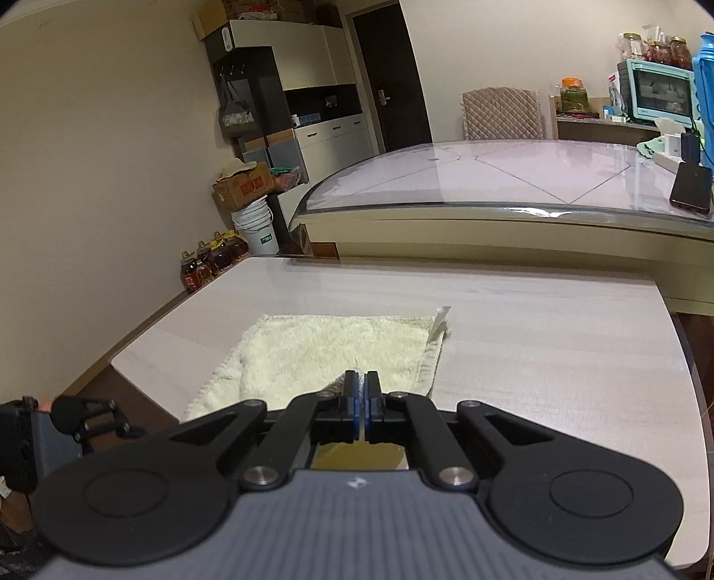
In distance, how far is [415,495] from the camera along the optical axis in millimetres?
51

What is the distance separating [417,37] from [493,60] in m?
0.48

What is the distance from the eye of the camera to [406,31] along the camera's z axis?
2550mm

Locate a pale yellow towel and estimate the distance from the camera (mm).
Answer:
(330,353), 373 mm

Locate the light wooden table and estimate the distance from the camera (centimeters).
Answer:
[558,357], 28.6 centimeters

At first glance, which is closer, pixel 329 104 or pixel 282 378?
pixel 282 378

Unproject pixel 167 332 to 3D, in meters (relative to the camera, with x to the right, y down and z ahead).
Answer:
(-0.342, 0.056, 0.513)

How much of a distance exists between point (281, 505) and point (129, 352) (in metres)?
0.59

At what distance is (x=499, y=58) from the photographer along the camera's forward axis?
51.74 inches

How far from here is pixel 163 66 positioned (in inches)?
65.21

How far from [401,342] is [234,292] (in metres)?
0.37

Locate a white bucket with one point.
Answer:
(257, 228)

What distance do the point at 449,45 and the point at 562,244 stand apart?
1.72 meters

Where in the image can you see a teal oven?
(658, 96)

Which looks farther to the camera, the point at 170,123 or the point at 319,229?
the point at 170,123

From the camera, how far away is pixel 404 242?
0.54 meters

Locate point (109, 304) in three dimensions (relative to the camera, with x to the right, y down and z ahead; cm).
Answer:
(-164.6, 1.9, 170.8)

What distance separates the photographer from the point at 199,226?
88.77 inches

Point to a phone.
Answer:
(691, 190)

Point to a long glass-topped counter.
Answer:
(491, 179)

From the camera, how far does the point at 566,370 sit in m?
0.27

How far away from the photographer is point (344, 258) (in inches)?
23.95

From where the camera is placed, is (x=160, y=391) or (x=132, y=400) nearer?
(x=160, y=391)
